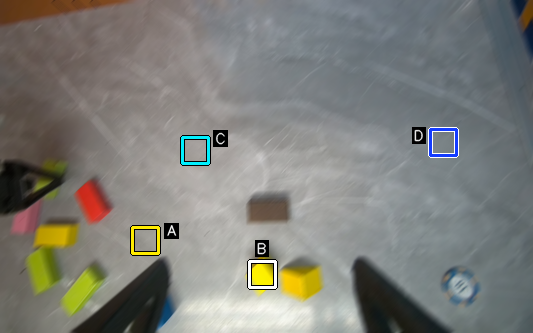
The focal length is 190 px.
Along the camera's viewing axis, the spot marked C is 32 centimetres out.
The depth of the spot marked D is 28 centimetres.
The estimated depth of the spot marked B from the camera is 25 centimetres.
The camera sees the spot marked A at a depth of 30 centimetres.
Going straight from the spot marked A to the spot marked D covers 48 centimetres.
